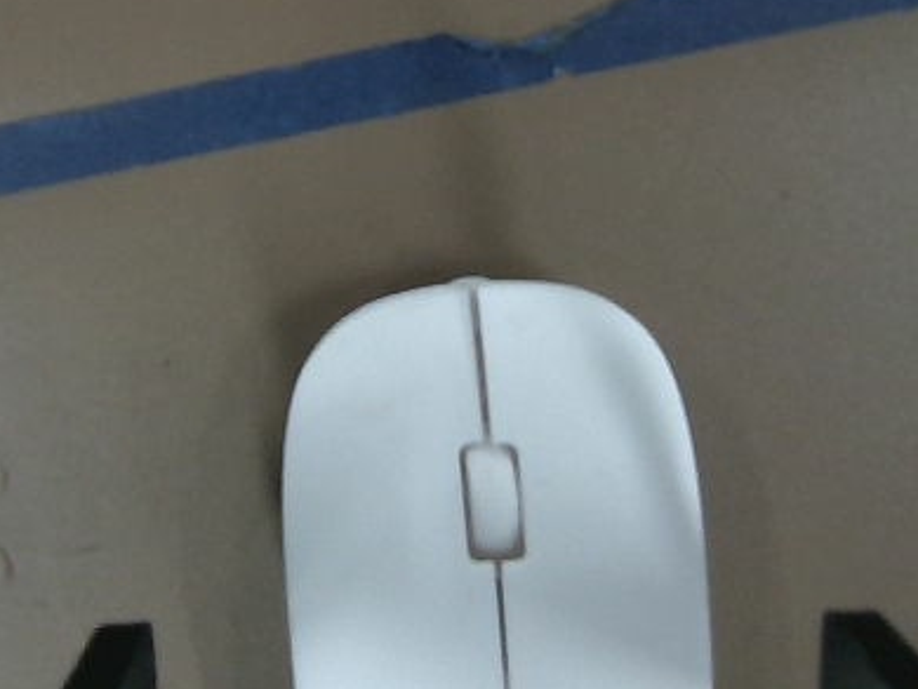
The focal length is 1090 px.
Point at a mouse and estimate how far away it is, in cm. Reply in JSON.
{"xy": [497, 570], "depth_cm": 14.5}
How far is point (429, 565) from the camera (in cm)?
14.5
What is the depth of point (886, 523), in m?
0.170
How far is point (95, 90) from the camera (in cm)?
15.4
